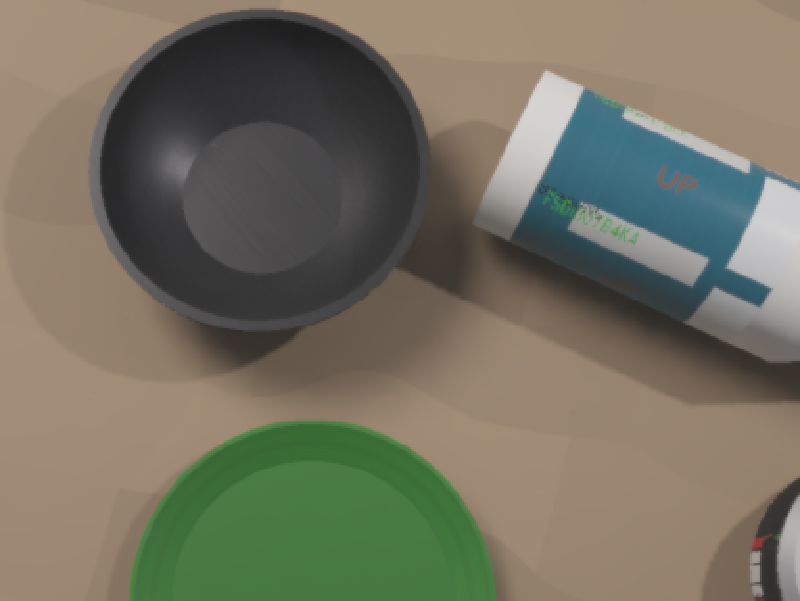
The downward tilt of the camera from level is 73 degrees.
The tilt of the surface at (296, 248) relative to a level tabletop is 0 degrees.
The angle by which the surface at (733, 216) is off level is 5 degrees.
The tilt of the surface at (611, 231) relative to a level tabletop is 46 degrees.
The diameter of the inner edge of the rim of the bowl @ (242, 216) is 11.6 centimetres.
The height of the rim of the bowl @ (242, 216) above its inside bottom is 3.2 centimetres.
